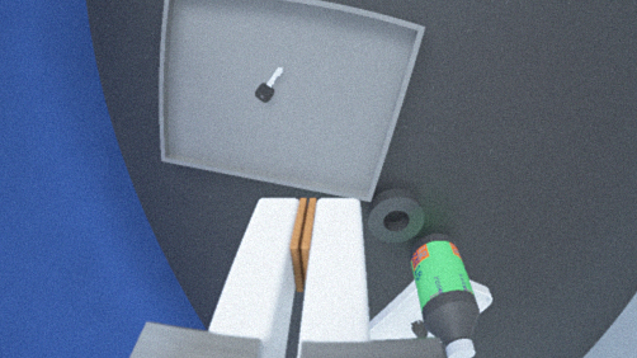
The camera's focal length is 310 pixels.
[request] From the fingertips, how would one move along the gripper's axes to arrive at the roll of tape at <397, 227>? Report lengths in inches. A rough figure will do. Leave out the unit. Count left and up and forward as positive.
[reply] -3, -7, +9
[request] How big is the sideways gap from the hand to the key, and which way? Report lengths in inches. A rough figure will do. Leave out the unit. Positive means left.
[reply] +3
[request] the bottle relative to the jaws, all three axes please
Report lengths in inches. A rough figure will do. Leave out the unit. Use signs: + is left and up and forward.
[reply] -5, -8, +6
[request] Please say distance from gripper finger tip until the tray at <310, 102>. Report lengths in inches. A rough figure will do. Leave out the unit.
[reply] 9
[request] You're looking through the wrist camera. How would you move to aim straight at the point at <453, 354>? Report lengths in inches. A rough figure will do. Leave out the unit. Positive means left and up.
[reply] -5, -9
